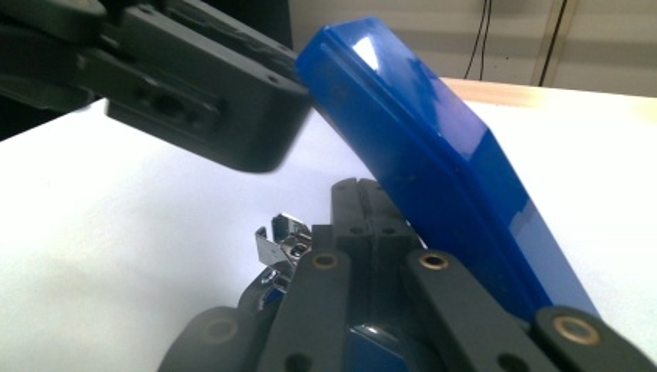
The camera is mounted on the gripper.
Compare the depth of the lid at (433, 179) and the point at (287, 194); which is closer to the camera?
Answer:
the lid at (433, 179)
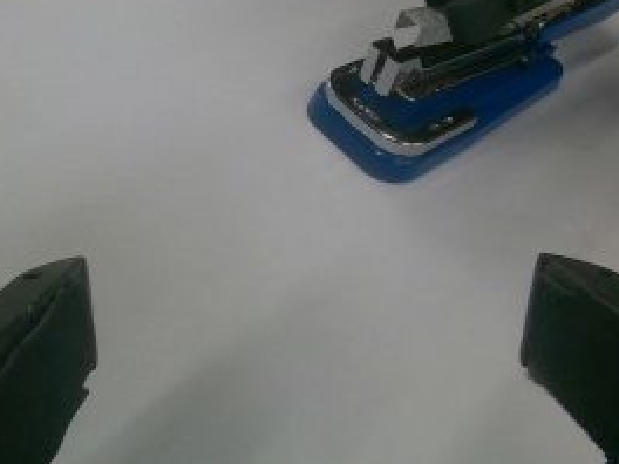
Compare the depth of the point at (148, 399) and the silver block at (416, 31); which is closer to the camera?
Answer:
the point at (148, 399)
